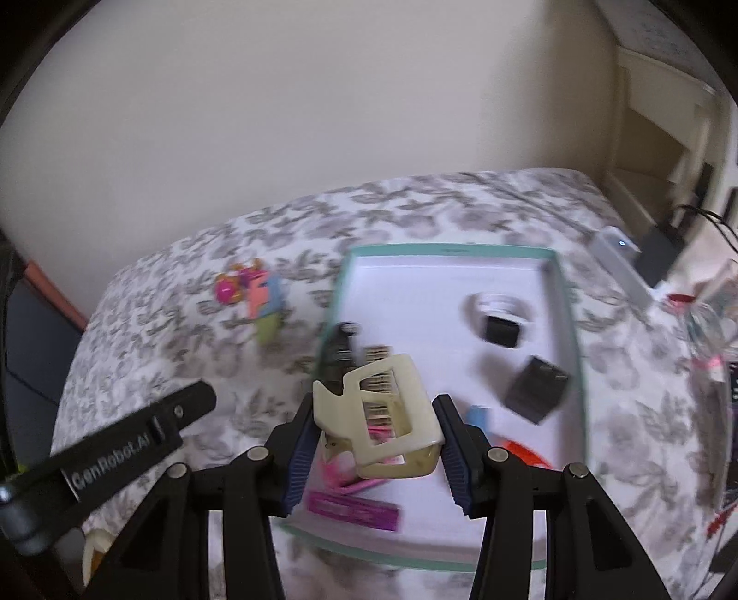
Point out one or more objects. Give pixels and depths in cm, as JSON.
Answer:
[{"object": "clip", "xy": [378, 413], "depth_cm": 10.4}, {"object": "teal-rimmed white cardboard box", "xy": [566, 296], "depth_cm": 22.8}]

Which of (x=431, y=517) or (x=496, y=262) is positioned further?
(x=496, y=262)

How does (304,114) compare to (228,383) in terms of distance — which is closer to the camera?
(228,383)

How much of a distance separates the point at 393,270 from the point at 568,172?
1.277 ft

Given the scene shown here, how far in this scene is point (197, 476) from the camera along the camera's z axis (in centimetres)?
6.5

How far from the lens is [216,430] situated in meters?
0.27

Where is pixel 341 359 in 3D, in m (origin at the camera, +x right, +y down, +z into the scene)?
(-0.028, 0.028, 0.237)

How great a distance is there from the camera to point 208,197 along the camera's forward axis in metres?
0.49

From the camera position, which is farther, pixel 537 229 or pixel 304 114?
pixel 304 114

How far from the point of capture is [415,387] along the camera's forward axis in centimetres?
10.8

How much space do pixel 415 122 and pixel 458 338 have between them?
0.36 meters

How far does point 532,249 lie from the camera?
0.26 m

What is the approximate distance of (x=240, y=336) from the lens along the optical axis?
0.33 meters

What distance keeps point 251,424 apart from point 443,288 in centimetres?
24.7

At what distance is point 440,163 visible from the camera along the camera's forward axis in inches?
16.69

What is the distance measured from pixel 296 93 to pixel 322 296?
1.136ft

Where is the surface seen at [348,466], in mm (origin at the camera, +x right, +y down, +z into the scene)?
(-22, 118, 217)

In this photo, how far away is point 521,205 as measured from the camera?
0.34 m
